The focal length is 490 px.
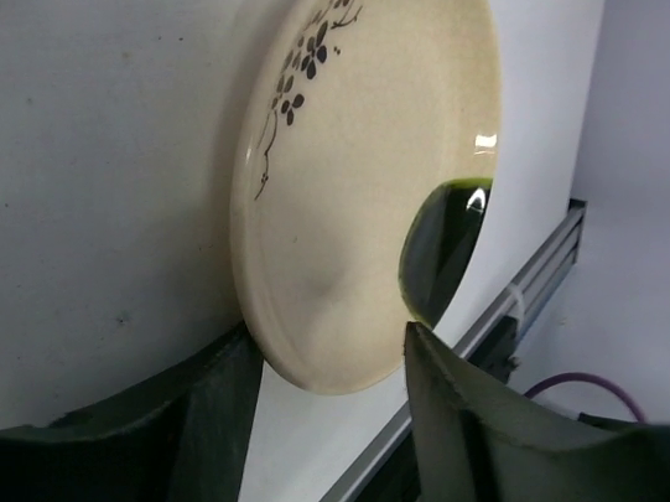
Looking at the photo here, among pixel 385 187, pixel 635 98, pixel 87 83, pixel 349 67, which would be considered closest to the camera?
pixel 87 83

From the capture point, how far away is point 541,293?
43.2cm

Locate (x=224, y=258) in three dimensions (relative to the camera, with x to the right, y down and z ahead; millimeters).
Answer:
(-30, 2, 133)

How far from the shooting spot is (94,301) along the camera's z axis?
108 millimetres

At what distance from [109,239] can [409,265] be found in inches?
4.97

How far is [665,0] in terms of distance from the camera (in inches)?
14.43

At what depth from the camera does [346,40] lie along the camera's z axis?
14.5 centimetres

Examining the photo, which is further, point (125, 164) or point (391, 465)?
point (391, 465)

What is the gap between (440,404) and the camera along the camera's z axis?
84mm

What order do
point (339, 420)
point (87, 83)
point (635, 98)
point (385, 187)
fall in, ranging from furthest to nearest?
point (635, 98) → point (339, 420) → point (385, 187) → point (87, 83)

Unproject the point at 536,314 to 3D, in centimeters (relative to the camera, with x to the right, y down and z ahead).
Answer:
(18.6, 5.8, 43.7)

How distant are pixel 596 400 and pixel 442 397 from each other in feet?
1.883

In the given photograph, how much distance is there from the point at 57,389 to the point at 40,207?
4.0cm

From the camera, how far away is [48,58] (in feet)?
0.294

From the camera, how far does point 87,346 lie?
0.109m

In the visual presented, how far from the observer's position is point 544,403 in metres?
0.570

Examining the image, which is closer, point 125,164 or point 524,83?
point 125,164

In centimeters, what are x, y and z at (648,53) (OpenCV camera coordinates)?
(25.3, -15.9, 38.6)

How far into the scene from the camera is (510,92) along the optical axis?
0.257 m

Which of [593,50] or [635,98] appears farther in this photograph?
[635,98]

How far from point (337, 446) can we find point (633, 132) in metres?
0.382

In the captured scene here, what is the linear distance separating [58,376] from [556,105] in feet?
1.082
